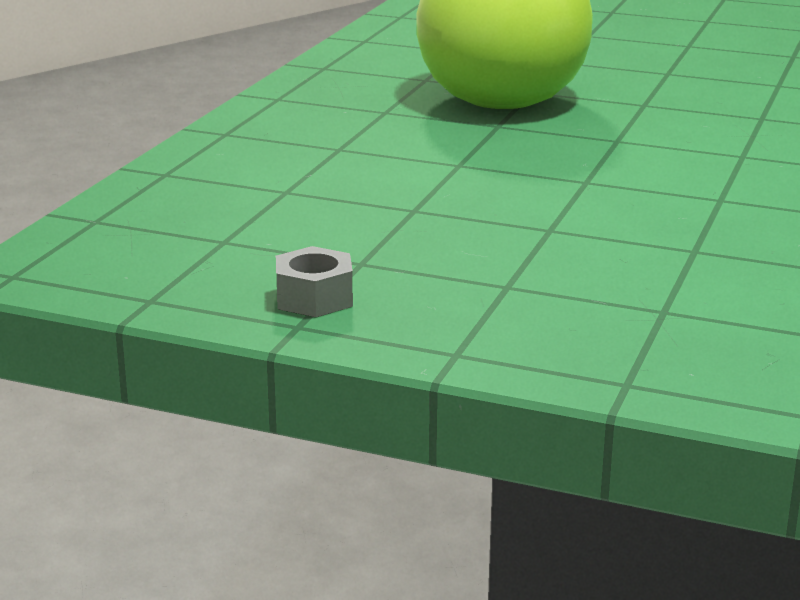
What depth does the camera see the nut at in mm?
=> 495 mm
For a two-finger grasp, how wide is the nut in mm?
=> 25 mm
